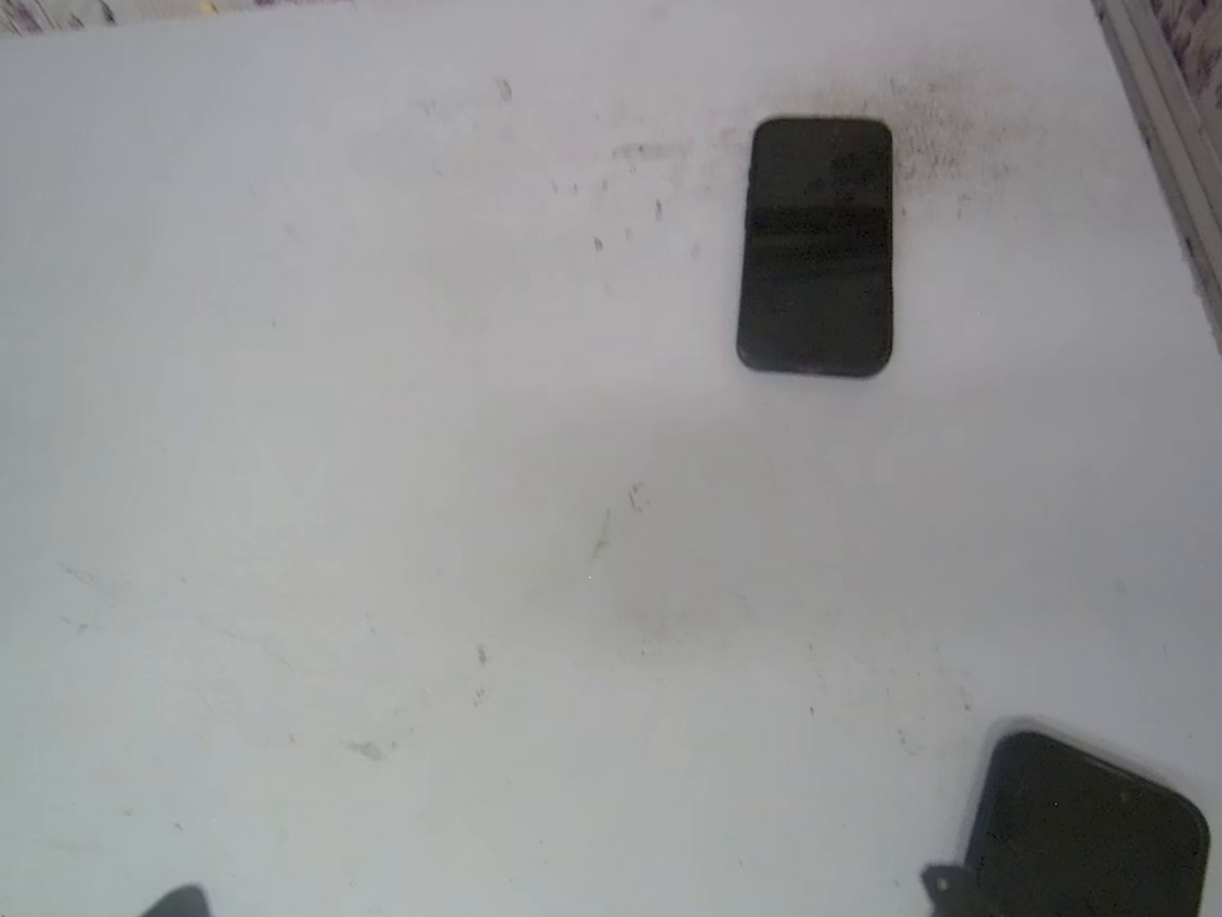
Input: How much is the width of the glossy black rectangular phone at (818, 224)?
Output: 73 mm
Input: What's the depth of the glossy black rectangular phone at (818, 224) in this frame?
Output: 386 mm
